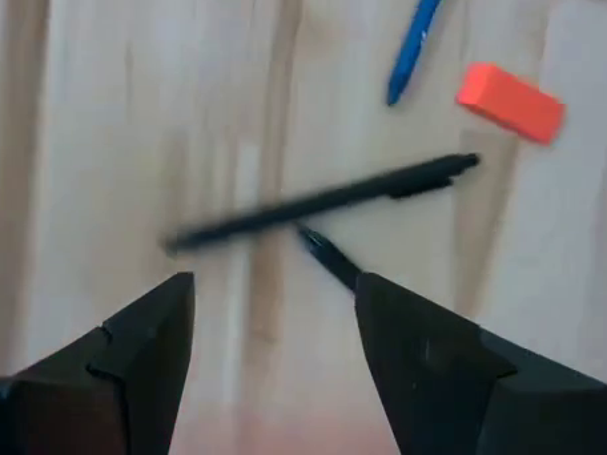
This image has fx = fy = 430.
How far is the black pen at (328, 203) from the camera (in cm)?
19.4
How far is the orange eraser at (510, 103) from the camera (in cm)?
20.6
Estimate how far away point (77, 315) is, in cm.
17.5
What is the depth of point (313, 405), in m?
0.195
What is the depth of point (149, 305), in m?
0.084
